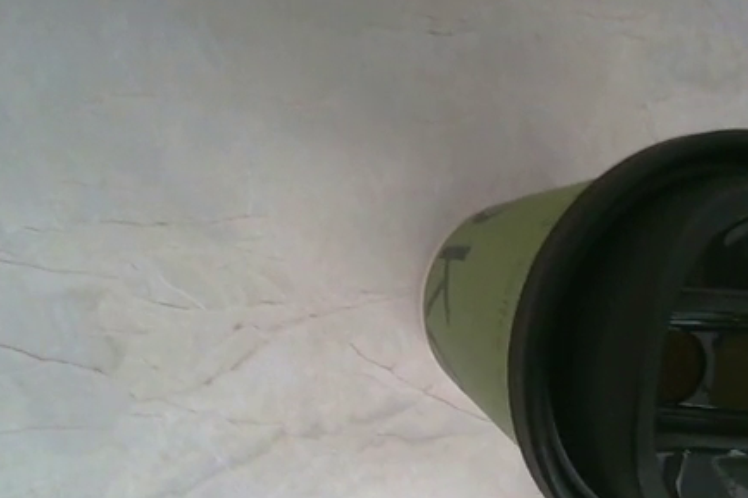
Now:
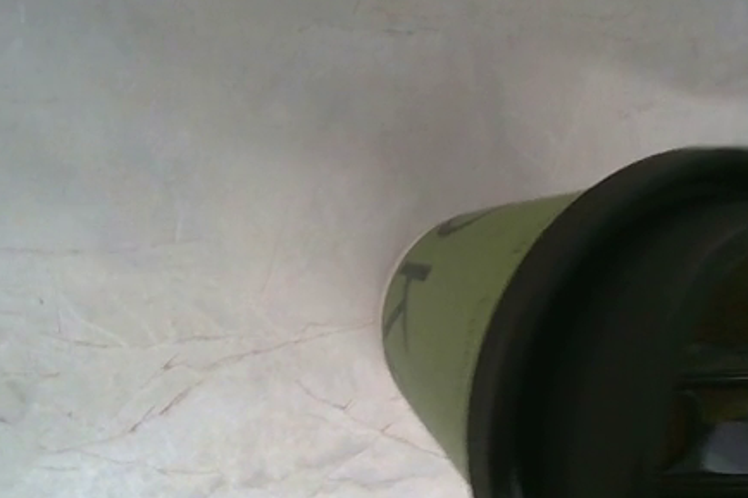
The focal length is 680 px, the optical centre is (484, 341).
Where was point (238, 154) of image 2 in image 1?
[301, 140]
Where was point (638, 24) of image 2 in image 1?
[653, 25]
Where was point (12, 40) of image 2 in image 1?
[117, 43]
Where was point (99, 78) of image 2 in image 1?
[185, 75]
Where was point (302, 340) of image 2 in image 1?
[354, 306]
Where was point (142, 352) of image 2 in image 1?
[217, 314]
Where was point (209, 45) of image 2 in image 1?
[277, 46]
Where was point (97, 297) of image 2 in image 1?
[180, 264]
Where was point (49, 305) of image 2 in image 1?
[140, 271]
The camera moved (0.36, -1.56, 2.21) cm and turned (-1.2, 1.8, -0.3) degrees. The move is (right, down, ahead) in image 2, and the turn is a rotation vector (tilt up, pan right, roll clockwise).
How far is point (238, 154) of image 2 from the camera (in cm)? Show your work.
Match in image 1: (301, 140)
Lens distortion: small
Without the rotation = (301, 140) rotated by (1.2, -1.8, 0.3) degrees = (278, 121)
Parallax in x = 278 - 238 = 40 px
Pixels from centre = 278 - 484 = -206 px
Depth = (focal length · move right - pixels from centre · move ahead) / parallax = (680 · 0.36 - (-206) · 2.21) / 40 = (244.8 - (-455.26)) / 40 = 700.06 / 40 = 17.5 cm
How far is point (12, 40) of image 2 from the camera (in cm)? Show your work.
Match in image 1: (117, 43)
Lens distortion: small
Without the rotation = (117, 43) rotated by (1.2, -1.8, 0.3) degrees = (87, 18)
Parallax in x = 87 - 12 = 75 px
Pixels from centre = 87 - 484 = -397 px
Depth = (focal length · move right - pixels from centre · move ahead) / parallax = (680 · 0.36 - (-397) · 2.21) / 75 = (244.8 - (-877.37)) / 75 = 1122.17 / 75 = 15.0 cm
